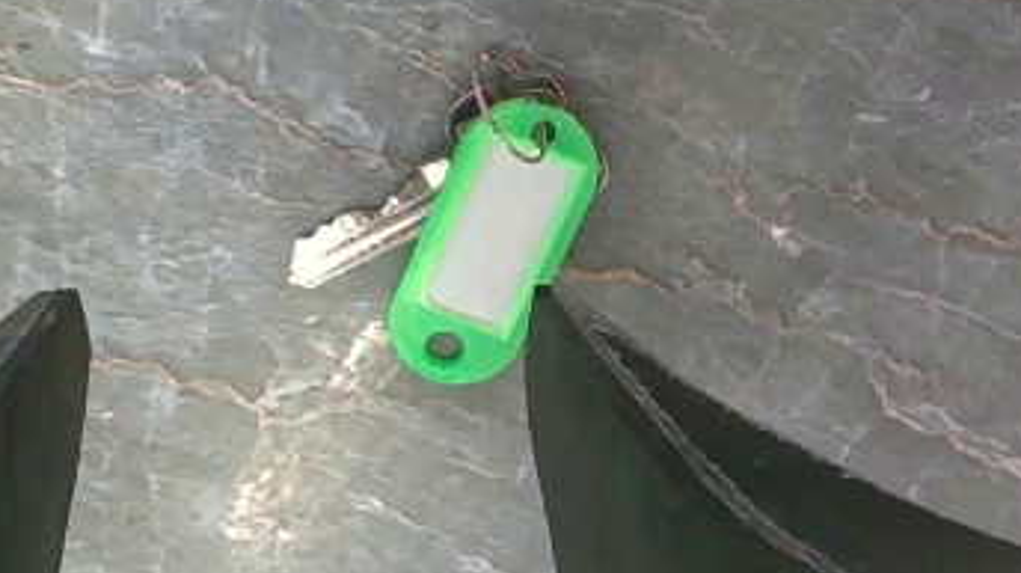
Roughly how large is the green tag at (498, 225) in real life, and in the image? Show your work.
Physical size ~ 4.9 cm
Edge pixels: (427, 374), (556, 107)
Size in the image = sqrt((556 - 427)**2 + (374 - 107)**2) = 297 px
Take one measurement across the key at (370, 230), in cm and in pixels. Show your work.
Physical size ~ 2.8 cm
Edge pixels: (288, 279), (436, 191)
Size in the image = sqrt((436 - 288)**2 + (279 - 191)**2) = 172 px
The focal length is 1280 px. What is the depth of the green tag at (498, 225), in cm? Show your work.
Depth = focal length * physical size / size in the image = 1280 * 4.9 / 297 = 21.1 cm
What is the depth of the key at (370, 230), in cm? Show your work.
Depth = focal length * physical size / size in the image = 1280 * 2.8 / 172 = 20.8 cm
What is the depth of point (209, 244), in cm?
20.9
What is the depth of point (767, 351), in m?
0.204
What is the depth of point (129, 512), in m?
0.223
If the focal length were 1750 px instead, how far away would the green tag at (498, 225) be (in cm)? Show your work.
Depth = focal length * physical size / size in the image = 1750 * 4.9 / 297 = 28.9 cm
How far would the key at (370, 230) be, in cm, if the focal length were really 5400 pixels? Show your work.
Depth = focal length * physical size / size in the image = 5400 * 2.8 / 172 = 87.9 cm
